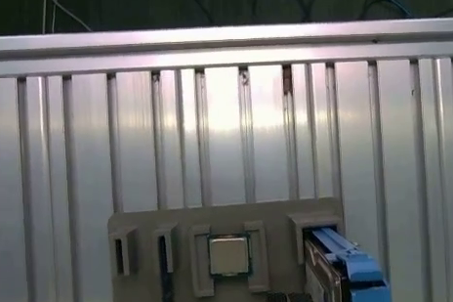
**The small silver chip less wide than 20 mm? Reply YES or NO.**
NO

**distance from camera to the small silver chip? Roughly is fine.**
Around 331 mm

